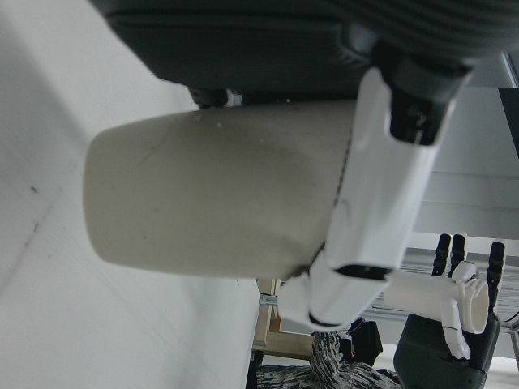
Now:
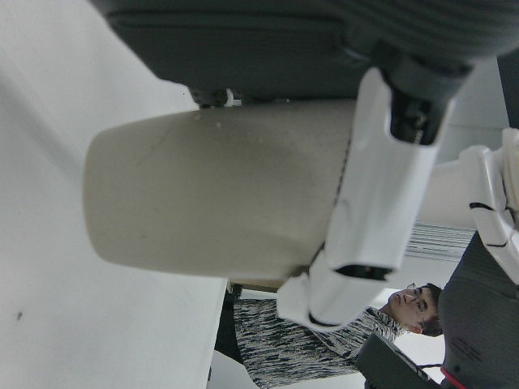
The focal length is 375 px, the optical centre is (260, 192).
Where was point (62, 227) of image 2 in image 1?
[124, 355]
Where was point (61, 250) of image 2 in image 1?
[122, 376]
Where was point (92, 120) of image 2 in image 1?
hidden
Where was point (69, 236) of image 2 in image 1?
[129, 361]
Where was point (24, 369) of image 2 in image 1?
out of view
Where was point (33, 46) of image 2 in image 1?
hidden
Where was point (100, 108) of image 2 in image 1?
hidden
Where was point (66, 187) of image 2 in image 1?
[128, 318]
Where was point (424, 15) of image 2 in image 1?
on the gripper
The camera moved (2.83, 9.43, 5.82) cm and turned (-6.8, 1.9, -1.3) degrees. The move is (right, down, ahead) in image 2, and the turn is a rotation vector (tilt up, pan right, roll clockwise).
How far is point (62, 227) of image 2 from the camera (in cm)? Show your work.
Match in image 1: (124, 355)
Lens distortion: small
Without the rotation = (124, 355) rotated by (6.8, -1.9, 1.3) degrees = (113, 303)
Disparity in y = 303 - 227 = 76 px
Pixels from centre = 303 - 192 = 111 px
Depth = (focal length * move down - pixels from centre * move ahead) / disparity = (375 * 9.43 - 111 * 5.82) / 76 = (3536.25 - 646.02) / 76 = 2890.23 / 76 = 38.0 cm
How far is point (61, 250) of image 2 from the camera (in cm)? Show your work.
Match in image 1: (122, 376)
Lens distortion: small
Without the rotation = (122, 376) rotated by (6.8, -1.9, 1.3) degrees = (111, 322)
Disparity in y = 322 - 250 = 72 px
Pixels from centre = 322 - 192 = 130 px
Depth = (focal length * move down - pixels from centre * move ahead) / disparity = (375 * 9.43 - 130 * 5.82) / 72 = (3536.25 - 756.6) / 72 = 2779.65 / 72 = 38.6 cm
